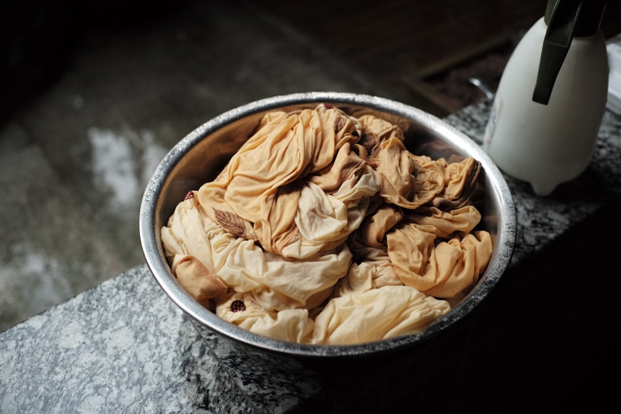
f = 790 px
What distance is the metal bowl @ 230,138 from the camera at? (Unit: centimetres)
about 78.5 centimetres
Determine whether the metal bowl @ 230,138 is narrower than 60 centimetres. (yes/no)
yes
